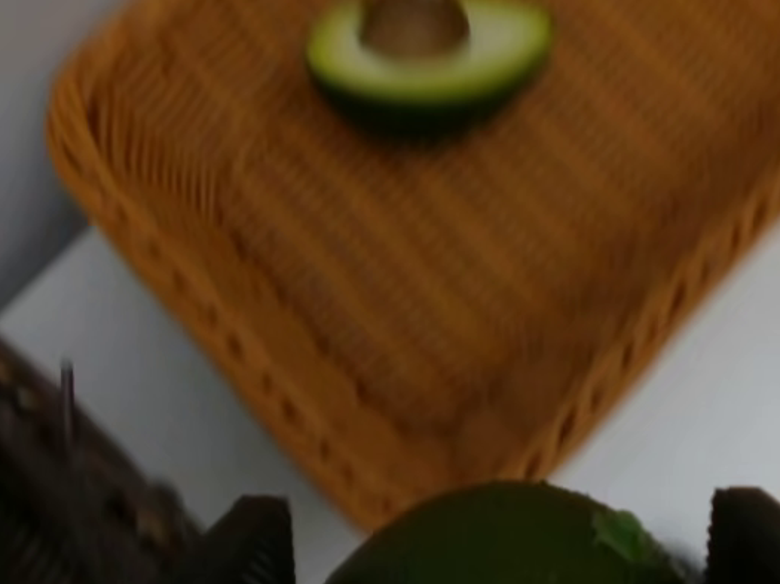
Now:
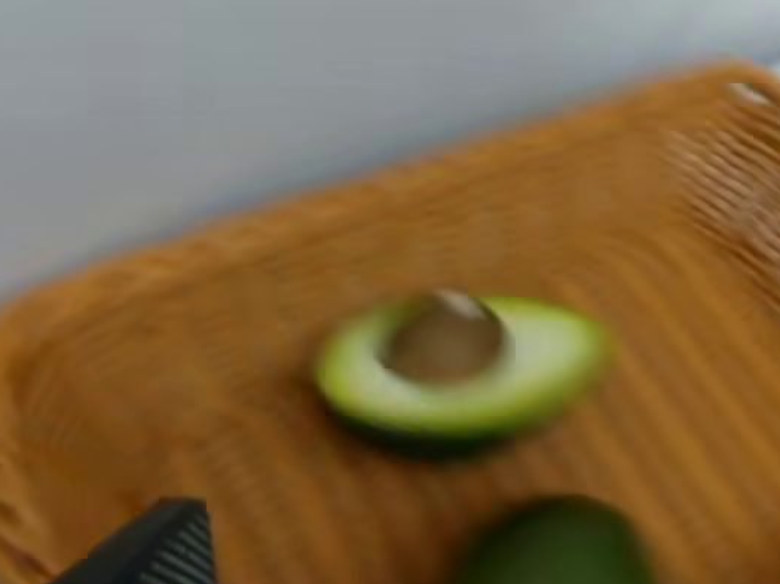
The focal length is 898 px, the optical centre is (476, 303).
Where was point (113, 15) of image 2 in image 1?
out of view
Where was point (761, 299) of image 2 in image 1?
out of view
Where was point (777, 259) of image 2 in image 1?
out of view
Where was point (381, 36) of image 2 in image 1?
out of view
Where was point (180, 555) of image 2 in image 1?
on the gripper
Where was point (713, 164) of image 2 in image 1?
out of view
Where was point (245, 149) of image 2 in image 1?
out of view
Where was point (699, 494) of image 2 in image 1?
[663, 88]
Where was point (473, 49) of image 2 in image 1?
out of view
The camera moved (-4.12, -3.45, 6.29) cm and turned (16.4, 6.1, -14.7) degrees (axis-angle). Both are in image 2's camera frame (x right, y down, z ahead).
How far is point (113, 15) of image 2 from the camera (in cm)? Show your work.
Match in image 1: out of view, so can't triangulate
Depth by eye ≈ 26.7 cm
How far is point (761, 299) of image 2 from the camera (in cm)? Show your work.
Match in image 1: out of view, so can't triangulate
Depth by eye ≈ 40.2 cm
